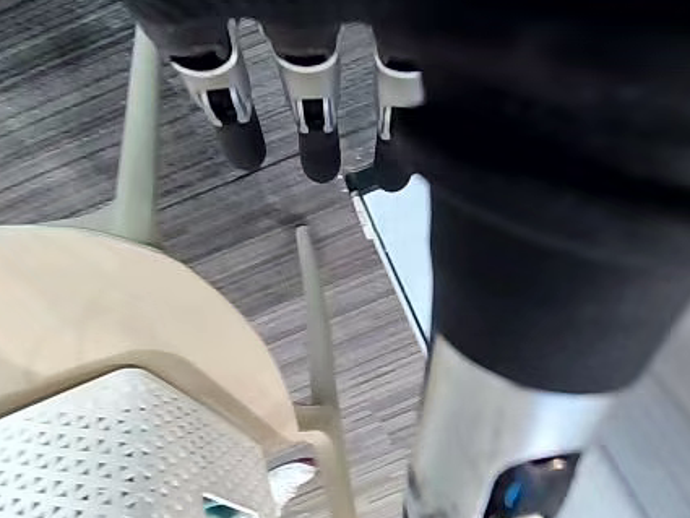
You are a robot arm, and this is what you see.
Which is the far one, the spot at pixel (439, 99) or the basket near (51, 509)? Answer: The basket near (51, 509)
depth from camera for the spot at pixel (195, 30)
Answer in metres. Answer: Approximately 0.091 metres
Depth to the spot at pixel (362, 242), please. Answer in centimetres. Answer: Approximately 88.7 centimetres
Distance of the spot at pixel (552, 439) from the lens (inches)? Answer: Approximately 3.0 inches
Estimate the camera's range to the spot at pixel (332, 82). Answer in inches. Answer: Approximately 5.5 inches
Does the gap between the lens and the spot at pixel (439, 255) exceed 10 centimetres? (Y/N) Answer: N
